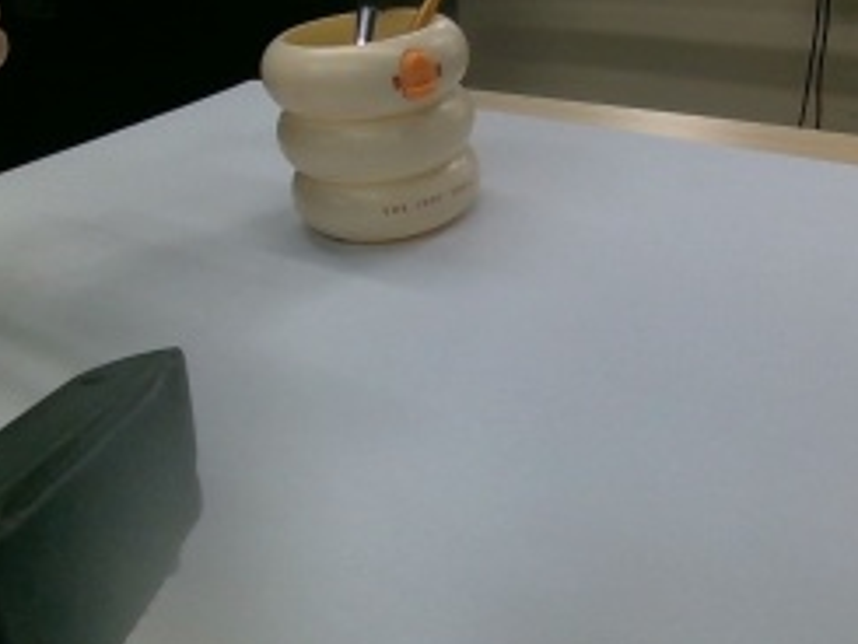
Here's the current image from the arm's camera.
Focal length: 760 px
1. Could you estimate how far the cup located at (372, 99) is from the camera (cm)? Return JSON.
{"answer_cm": 34.5}
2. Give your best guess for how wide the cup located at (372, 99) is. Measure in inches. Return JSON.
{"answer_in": 3.9}
